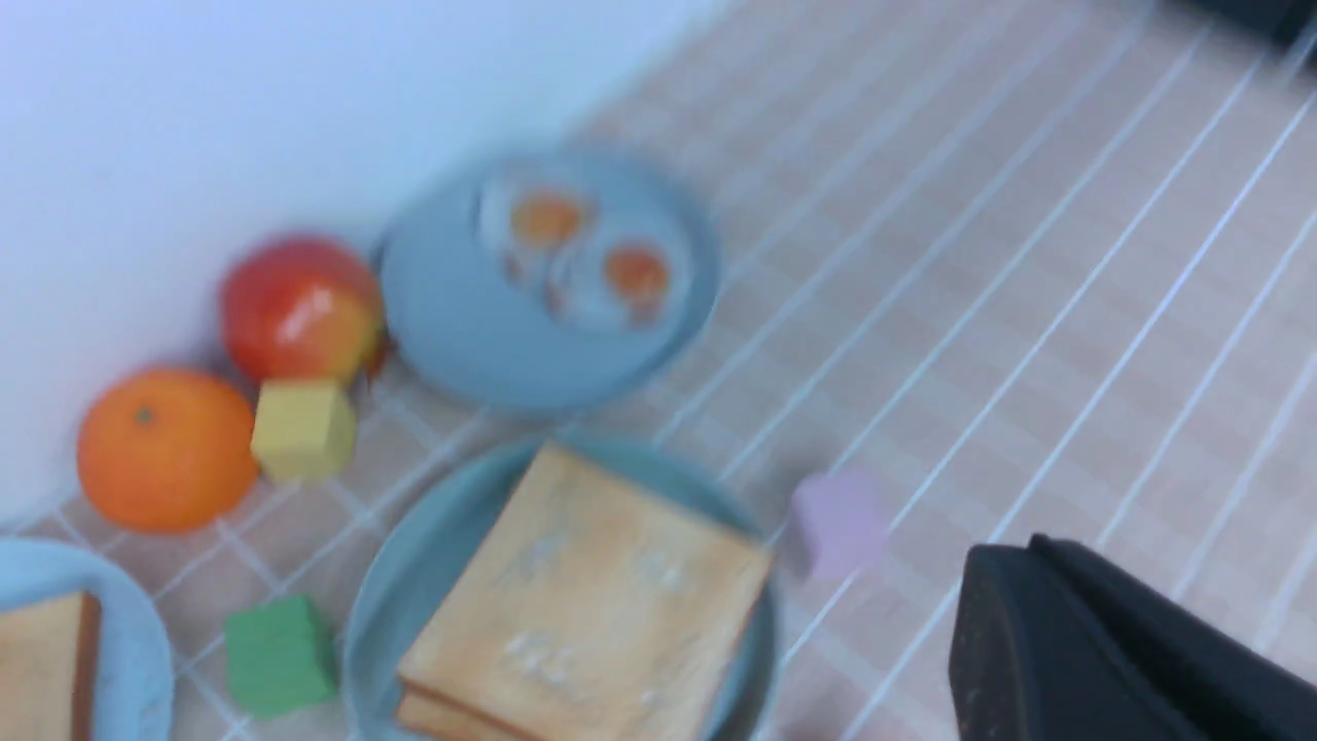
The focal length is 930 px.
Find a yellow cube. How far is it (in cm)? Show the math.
Location: (303, 429)
Edges: (253, 433), (357, 429)
Apparent size = √((357 − 253)² + (433 − 429)²) = 104 px
Physical size ≈ 5.1 cm
Distance from the camera = focal length × physical size / apparent size = 930 × 5.1 / 104 = 45.6 cm
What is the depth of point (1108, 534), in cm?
46.0
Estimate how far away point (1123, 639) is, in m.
0.091
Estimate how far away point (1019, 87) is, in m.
0.668
